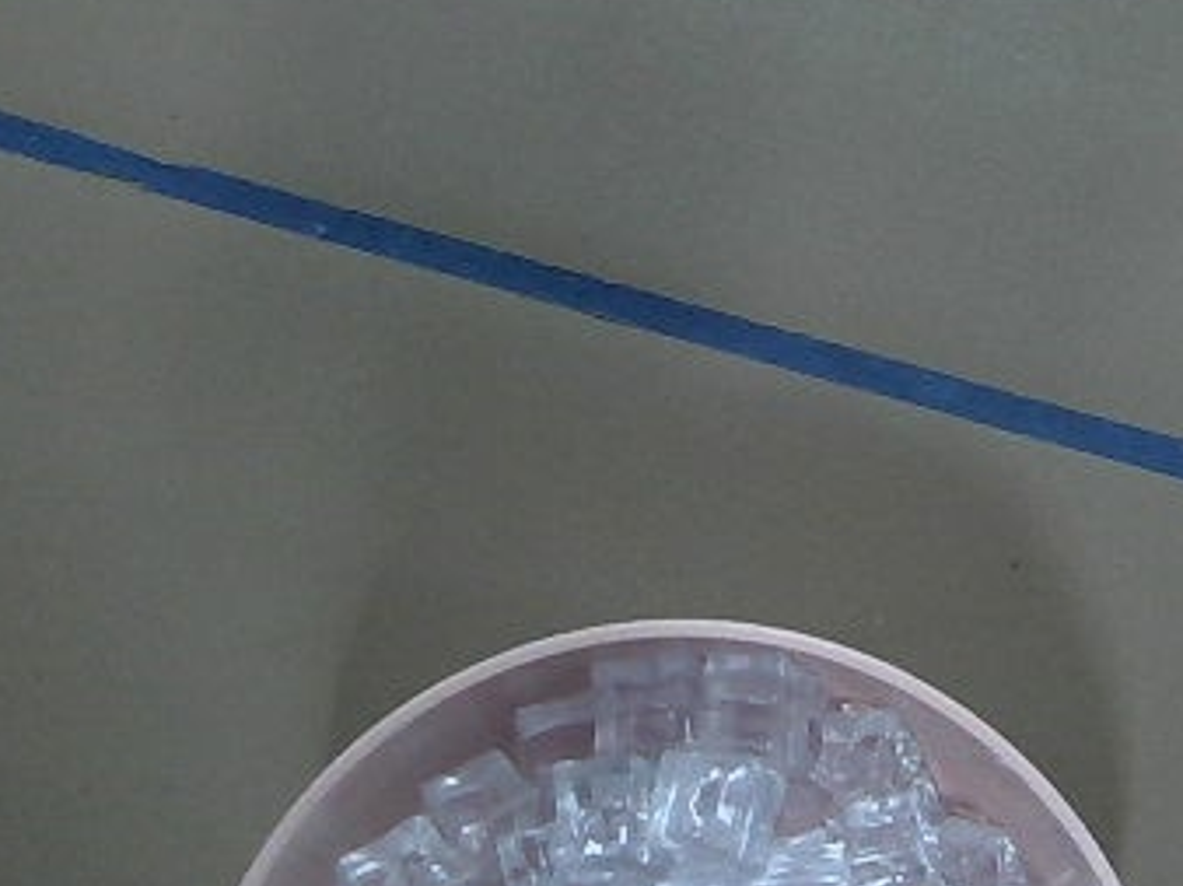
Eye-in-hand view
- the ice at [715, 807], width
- Approx. 2.7 centimetres
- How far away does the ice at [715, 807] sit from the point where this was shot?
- Approx. 35.9 centimetres
